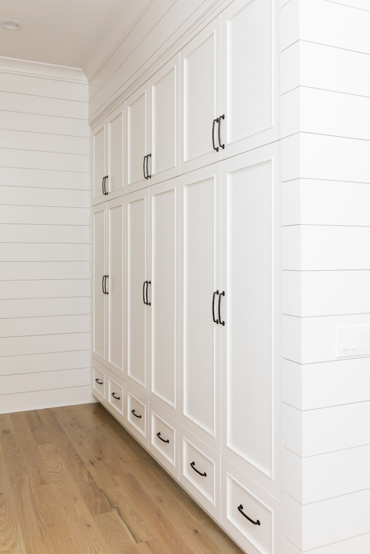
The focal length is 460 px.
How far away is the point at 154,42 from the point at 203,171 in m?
0.94

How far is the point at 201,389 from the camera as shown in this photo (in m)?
2.05

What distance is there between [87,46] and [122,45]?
479 millimetres

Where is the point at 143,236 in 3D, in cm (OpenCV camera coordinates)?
(-25, -24, 274)

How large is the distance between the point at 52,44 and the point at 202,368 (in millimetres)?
2606

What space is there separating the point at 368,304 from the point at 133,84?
202 centimetres

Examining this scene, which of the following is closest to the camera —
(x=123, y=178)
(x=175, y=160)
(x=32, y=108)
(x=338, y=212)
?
(x=338, y=212)

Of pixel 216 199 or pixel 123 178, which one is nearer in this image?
pixel 216 199

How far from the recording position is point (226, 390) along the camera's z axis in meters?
1.84

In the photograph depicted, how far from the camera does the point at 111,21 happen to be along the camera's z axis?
2914mm

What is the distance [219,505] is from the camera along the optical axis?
6.29 ft

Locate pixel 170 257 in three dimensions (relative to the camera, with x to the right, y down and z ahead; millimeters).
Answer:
(-74, -101, 2361)

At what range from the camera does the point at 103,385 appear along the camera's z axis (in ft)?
11.5

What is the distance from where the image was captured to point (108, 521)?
6.92ft

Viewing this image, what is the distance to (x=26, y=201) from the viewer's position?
364 centimetres

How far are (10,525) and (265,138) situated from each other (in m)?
2.00

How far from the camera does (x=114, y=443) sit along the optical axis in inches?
119

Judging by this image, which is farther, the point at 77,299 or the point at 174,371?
the point at 77,299

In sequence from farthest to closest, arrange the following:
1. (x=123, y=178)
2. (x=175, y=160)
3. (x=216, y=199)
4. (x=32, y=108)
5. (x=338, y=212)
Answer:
1. (x=32, y=108)
2. (x=123, y=178)
3. (x=175, y=160)
4. (x=216, y=199)
5. (x=338, y=212)

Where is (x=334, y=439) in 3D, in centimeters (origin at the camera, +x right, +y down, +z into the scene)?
(48, 52, 145)

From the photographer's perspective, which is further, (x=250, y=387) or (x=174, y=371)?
(x=174, y=371)

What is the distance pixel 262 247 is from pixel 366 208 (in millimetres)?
360

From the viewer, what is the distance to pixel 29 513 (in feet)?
7.16
